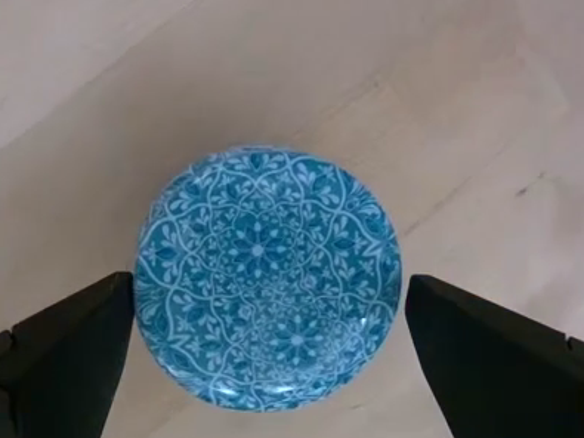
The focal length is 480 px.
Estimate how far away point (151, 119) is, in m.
0.133
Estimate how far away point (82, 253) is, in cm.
13.7
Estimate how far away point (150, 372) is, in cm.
14.7
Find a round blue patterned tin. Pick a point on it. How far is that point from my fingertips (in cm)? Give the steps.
Where the fingertips would meet: pixel (269, 294), depth ≈ 11.0 cm
Round blue patterned tin: pixel (268, 265), depth ≈ 10.8 cm
Ahead = object depth - fingertip depth = 10.8 - 11.0 = -0.2 cm
Right of the fingertips ≈ 0.0 cm
Down from the fingertips ≈ -0.7 cm
Total distance = sqrt(ahead^2 + right^2 + down^2) = sqrt((-0.2)^2 + 0.0^2 + (-0.7)^2) = 0.7 cm
